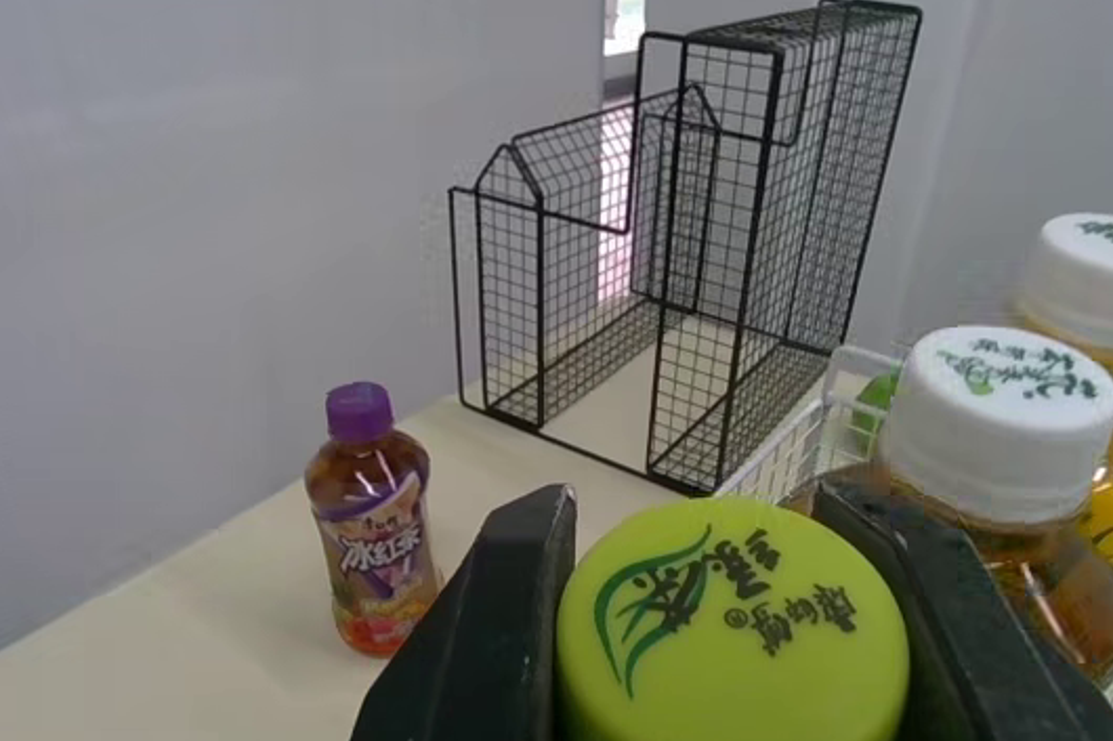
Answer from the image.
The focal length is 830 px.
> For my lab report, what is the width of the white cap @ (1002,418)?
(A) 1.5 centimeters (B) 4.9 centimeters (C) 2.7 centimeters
(C) 2.7 centimeters
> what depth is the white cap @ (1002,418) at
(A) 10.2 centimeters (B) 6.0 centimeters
(A) 10.2 centimeters
